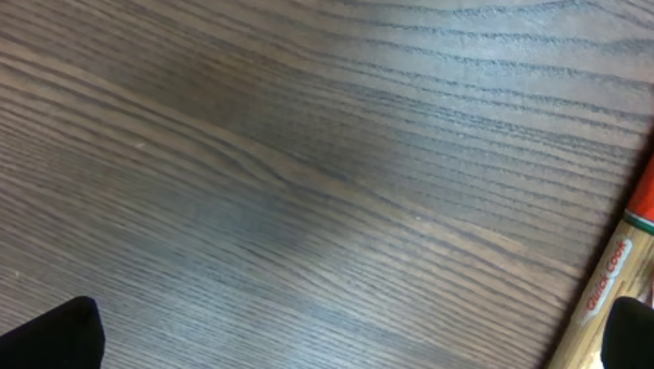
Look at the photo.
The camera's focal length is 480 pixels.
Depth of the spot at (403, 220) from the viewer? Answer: Its depth is about 25 centimetres.
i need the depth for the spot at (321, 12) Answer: The depth is 22 centimetres.
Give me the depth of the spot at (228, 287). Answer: Maybe 26 centimetres.
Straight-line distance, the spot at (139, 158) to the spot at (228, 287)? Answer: Roughly 8 centimetres in a straight line.
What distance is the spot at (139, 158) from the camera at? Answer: Roughly 24 centimetres.
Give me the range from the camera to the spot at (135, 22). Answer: Roughly 22 centimetres.
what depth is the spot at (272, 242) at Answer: 25 centimetres, roughly.
